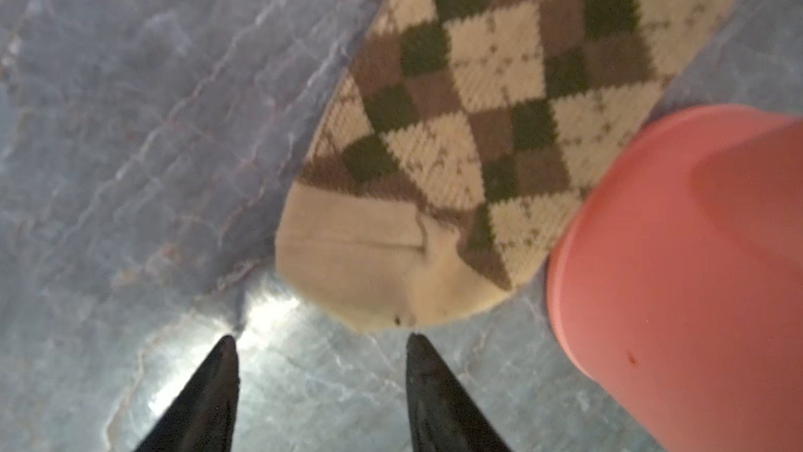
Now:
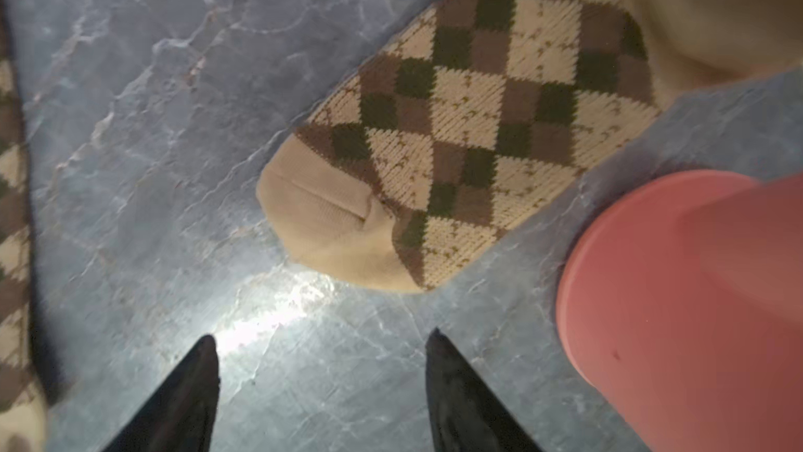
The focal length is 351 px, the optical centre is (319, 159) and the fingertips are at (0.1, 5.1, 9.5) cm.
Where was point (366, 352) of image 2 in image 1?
[325, 396]
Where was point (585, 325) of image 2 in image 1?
[580, 313]
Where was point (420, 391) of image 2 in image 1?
[398, 427]
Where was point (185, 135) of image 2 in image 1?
[15, 155]
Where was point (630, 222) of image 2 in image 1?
[629, 185]
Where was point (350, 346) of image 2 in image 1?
[303, 392]
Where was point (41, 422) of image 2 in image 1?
out of view
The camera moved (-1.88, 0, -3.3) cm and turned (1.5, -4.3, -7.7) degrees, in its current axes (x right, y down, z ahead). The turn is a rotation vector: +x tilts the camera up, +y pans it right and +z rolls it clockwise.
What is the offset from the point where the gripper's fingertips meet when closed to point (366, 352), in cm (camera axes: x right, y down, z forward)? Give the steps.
Match in image 1: (325, 396)
Lens distortion: small
Without the rotation = (325, 396) rotated by (-1.5, 4.3, 7.7) degrees = (319, 410)
Parallax in y = 410 - 352 = 58 px
Pixels from centre = 410 - 159 = 251 px
Depth = (focal length × move down - pixels from centre × move ahead) / parallax = (351 × 0 - 251 × (-3.3)) / 58 = (0 - (-828.3)) / 58 = 828.3 / 58 = 14.3 cm
Right of the camera ≈ 1.9 cm
Down from the camera ≈ 7.4 cm
From the fingertips = (right, down, depth) - fingertips = (1.9, 7.4, 14.3) - (0.1, 5.1, 9.5) = (1.8, 2.3, 4.8) cm
Between the fingers? no
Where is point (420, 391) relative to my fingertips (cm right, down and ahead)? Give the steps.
Match in image 1: (398, 427)
Lens distortion: small
Without the rotation = (398, 427) rotated by (-1.5, 4.3, 7.7) degrees = (389, 457)
Parallax in y = 457 - 391 = 66 px
Pixels from centre = 457 - 159 = 298 px
Depth = (focal length × move down - pixels from centre × move ahead) / parallax = (351 × 0 - 298 × (-3.3)) / 66 = (0 - (-983.4)) / 66 = 983.4 / 66 = 14.9 cm
Right of the camera ≈ 4.3 cm
Down from the camera ≈ 9.2 cm
From the fingertips = (right, down, depth) - fingertips = (4.3, 9.2, 14.9) - (0.1, 5.1, 9.5) = (4.2, 4.1, 5.4) cm
Between the fingers? no
